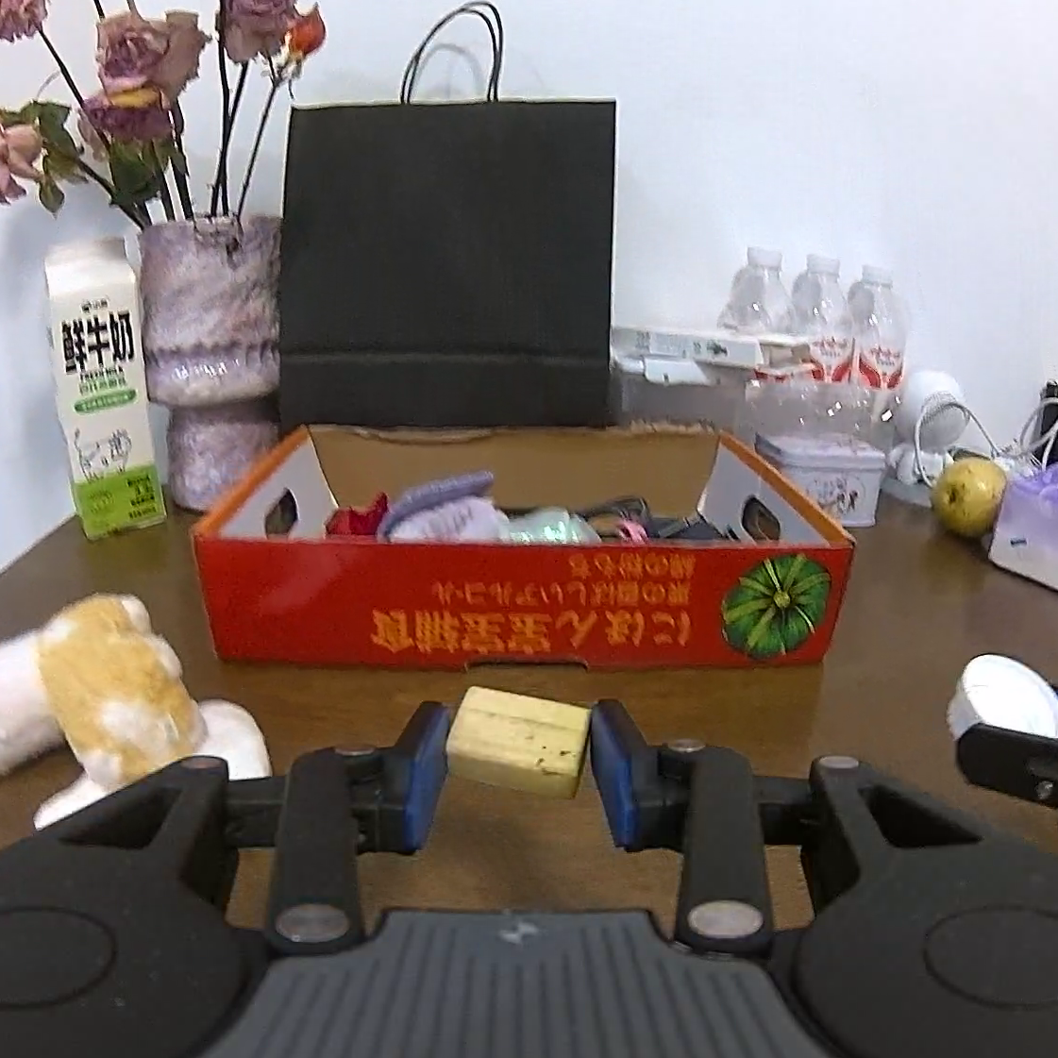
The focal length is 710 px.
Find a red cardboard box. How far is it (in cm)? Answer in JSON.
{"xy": [301, 594], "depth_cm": 32.1}
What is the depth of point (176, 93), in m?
0.365
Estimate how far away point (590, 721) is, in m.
0.139
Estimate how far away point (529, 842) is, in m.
0.239
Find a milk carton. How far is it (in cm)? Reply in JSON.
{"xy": [92, 283], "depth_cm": 43.2}
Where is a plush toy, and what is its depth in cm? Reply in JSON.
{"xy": [97, 683], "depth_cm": 22.5}
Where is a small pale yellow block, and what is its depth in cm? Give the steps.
Position in the image: (506, 739)
Opposite edges: (508, 788), (526, 697)
Span in the image = √((526 − 508)² + (788 − 697)²) = 93 px
True span ≈ 1.9 cm
Depth = focal length × true span / span in the image = 710 × 1.9 / 93 = 14.5 cm
